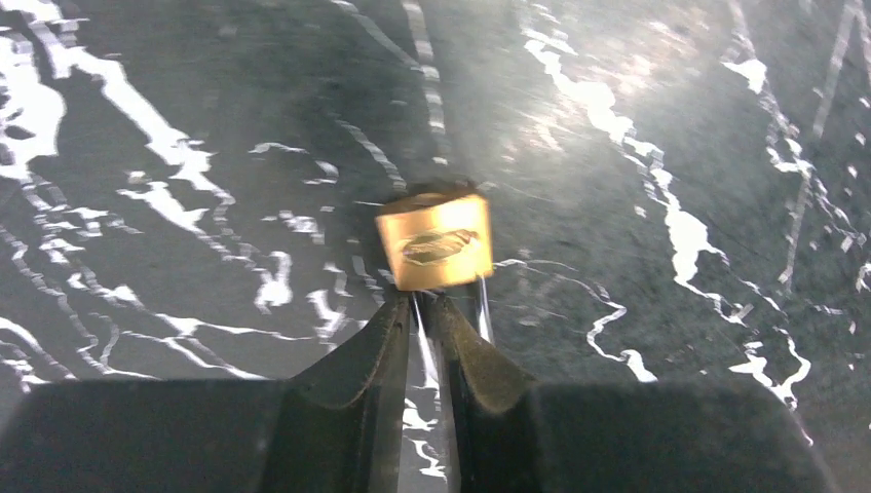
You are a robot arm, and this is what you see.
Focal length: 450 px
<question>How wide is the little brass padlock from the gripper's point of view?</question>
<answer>0.031 m, roughly.</answer>
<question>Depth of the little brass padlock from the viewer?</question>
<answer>The depth is 0.125 m.</answer>
